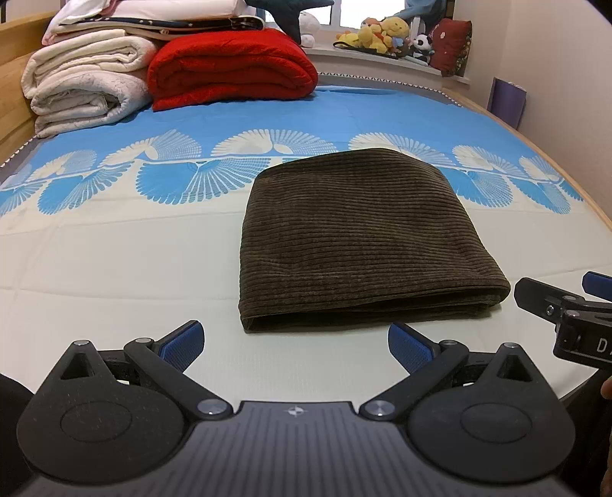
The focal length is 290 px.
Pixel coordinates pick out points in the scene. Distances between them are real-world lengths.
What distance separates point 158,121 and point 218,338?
748mm

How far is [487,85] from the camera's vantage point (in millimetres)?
1142

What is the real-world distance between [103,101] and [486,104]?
72.78 inches

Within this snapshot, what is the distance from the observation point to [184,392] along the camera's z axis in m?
0.07

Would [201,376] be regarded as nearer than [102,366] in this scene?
No

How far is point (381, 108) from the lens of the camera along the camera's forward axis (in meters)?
0.87

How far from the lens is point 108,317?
27.5cm

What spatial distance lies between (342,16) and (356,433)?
2477 millimetres

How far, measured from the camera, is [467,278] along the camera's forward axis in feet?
0.91

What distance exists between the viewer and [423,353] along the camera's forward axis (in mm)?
103

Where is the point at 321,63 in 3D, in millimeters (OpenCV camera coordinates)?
(118, -966, 1187)

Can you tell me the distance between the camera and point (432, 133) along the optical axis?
0.73 metres

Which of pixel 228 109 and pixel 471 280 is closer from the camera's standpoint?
pixel 471 280

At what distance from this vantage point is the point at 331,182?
371 mm

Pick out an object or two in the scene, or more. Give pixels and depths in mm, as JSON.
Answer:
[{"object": "red blanket", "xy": [229, 73], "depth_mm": 758}, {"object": "bed sheet", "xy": [114, 267], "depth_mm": 328}, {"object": "dark brown corduroy pants", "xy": [355, 236], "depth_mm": 309}]

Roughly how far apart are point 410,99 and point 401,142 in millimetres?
558

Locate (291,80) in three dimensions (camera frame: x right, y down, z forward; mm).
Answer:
(-20, -575, 802)

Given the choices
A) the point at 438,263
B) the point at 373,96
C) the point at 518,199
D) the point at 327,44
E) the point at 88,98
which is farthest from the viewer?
the point at 327,44
